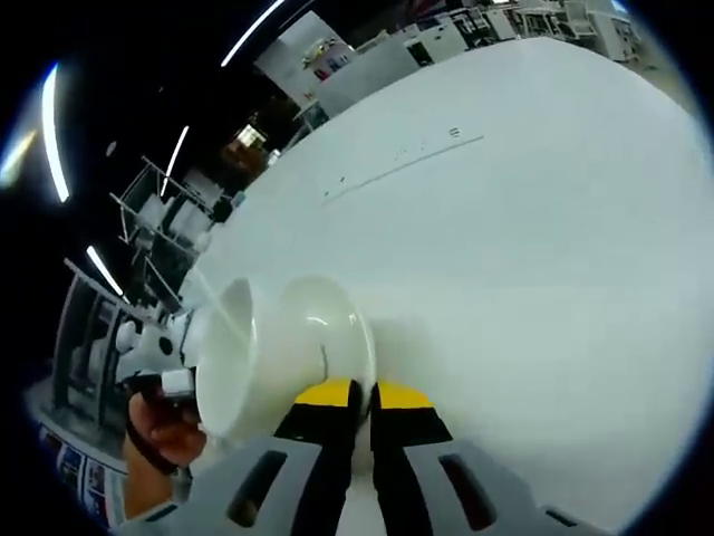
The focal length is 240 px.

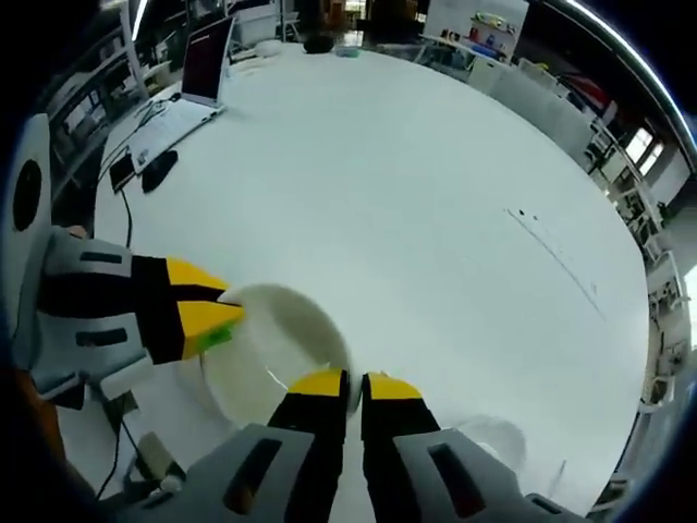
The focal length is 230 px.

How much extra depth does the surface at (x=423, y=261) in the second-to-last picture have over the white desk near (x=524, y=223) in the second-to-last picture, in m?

0.047m

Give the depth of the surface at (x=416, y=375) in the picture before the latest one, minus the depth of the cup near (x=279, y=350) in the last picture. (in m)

0.024m

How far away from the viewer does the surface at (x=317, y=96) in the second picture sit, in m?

0.427m

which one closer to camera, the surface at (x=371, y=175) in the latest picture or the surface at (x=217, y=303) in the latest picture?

The surface at (x=217, y=303) in the latest picture

